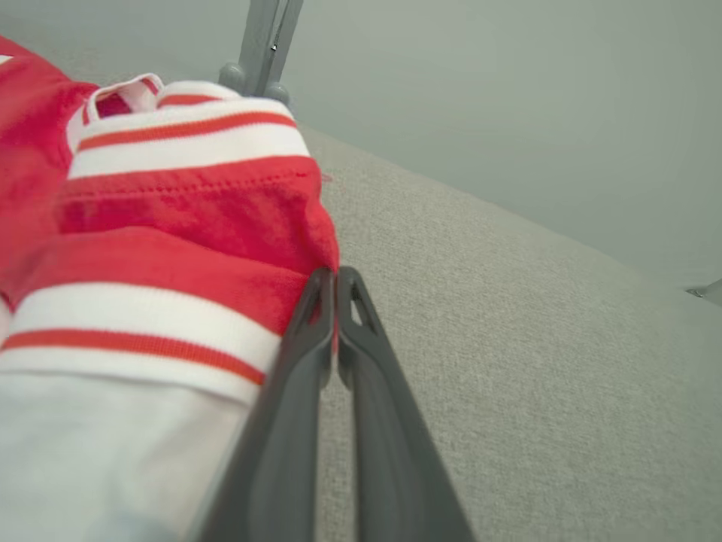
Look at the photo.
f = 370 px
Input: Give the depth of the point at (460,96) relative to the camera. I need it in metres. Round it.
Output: Approx. 0.53m
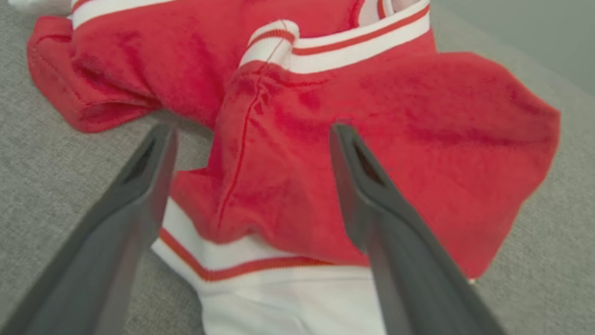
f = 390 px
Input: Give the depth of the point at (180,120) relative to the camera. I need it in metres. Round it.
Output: Approx. 0.14m
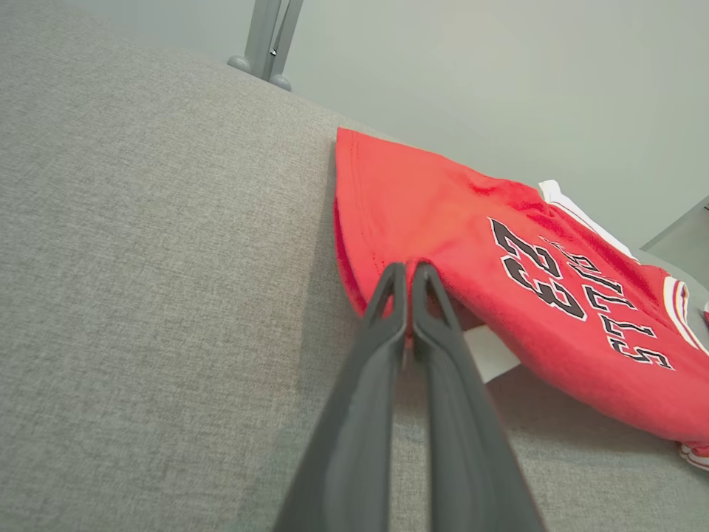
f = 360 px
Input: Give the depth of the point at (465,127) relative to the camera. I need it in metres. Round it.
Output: Approx. 0.65m
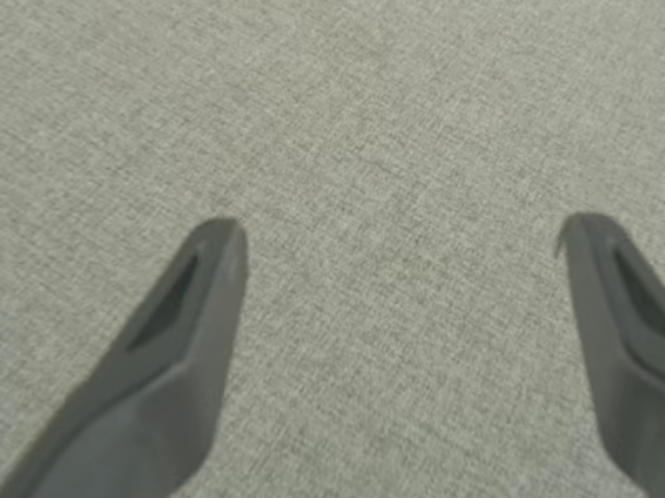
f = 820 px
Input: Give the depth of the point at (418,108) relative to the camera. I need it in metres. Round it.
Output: Approx. 0.23m
